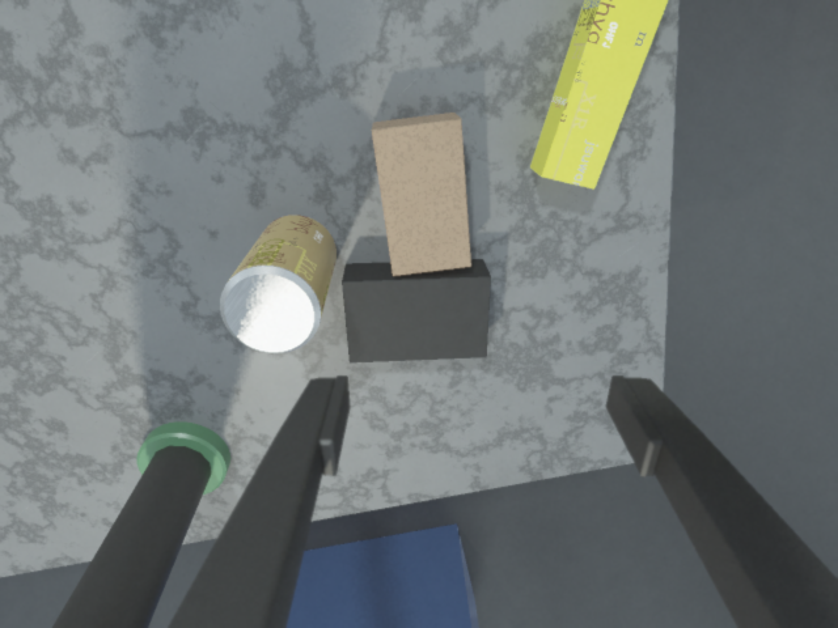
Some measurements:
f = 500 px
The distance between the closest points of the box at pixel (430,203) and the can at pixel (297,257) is 5 cm.
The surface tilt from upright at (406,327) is 90 deg.
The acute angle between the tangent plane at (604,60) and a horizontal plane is 0 deg.
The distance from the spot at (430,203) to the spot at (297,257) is 11 cm.
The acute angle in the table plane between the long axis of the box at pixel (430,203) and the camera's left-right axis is 84 deg.
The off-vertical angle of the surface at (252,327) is 90 deg.
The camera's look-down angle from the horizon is 62 deg.
